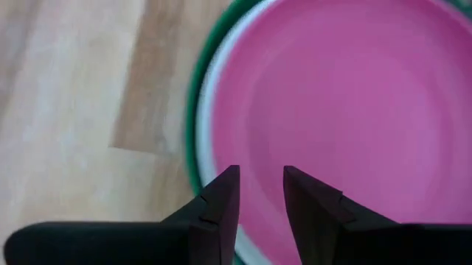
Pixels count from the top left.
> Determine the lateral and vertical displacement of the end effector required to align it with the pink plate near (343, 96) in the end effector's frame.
6.6cm right, 2.2cm up
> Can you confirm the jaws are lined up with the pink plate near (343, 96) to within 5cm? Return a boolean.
false
